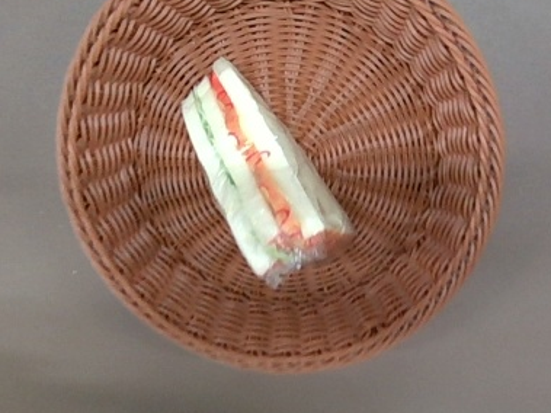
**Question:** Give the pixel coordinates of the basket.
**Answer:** [432, 60]

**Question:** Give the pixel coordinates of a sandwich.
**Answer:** [260, 175]

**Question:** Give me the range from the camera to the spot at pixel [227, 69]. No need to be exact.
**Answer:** About 374 millimeters from the camera.

